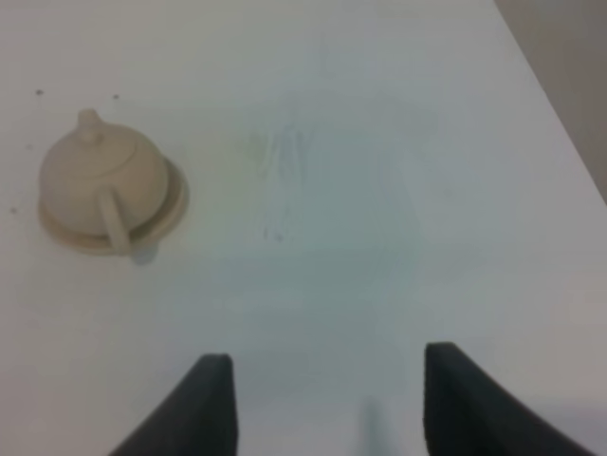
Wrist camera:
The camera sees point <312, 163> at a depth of 514 mm.
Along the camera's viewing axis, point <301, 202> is 486 mm out.
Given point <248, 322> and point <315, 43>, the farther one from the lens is point <315, 43>.
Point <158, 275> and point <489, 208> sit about 278 mm from each other.
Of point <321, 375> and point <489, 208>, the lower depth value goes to point <321, 375>.
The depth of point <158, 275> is 433 mm.
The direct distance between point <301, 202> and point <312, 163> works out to 47 mm.
